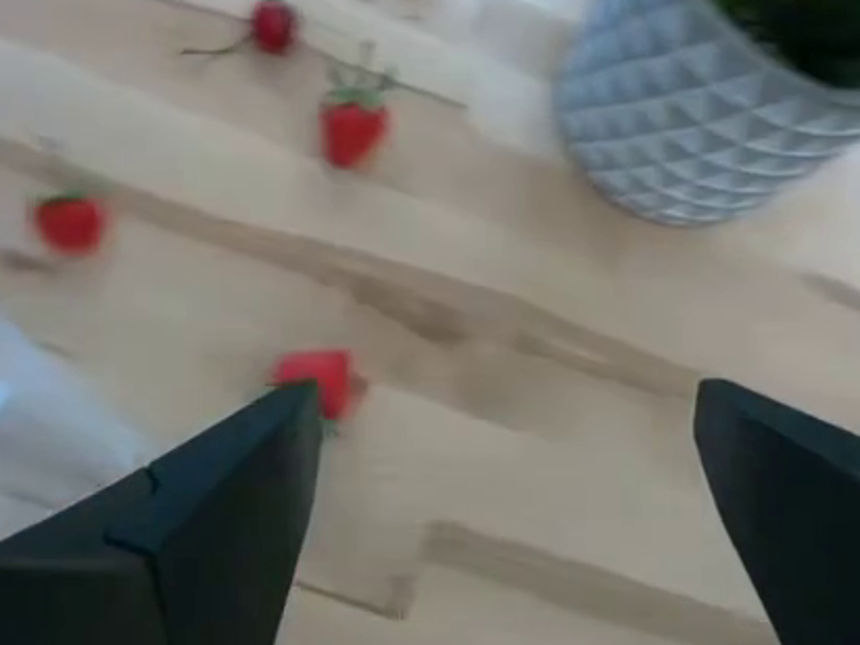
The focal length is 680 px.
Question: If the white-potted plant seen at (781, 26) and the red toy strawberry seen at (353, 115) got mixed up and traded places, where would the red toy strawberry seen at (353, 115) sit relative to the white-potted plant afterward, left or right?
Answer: right

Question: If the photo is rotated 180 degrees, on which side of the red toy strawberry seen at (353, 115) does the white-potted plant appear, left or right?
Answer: left

